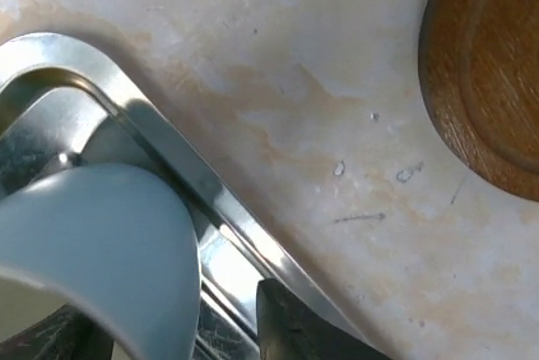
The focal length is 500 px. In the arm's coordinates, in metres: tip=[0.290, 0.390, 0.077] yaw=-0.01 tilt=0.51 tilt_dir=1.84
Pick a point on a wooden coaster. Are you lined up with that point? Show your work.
Wooden coaster: pixel (514, 27)
Going straight down, the gripper lands at: (186, 277)
Gap right in the image ≈ 0.095 m
Gap up in the image ≈ 0.071 m
Image right, in the arm's axes = (cos(yaw), sin(yaw)) = (cos(-0.01), sin(-0.01)) = (1.000, -0.010)
Image up, in the arm's axes = (-sin(yaw), cos(yaw)) = (0.010, 1.000)
Move = gap right · image right + gap up · image up = 0.095 · (1.000, -0.010) + 0.071 · (0.010, 1.000) = (0.096, 0.070) m
Target = tip + move = (0.290, 0.390) + (0.096, 0.070) = (0.386, 0.460) m
Distance to move = √(0.096² + 0.070²) = 0.119 m
Lined up (within 0.02 m)? 0.119 ≥ 0.02, so no
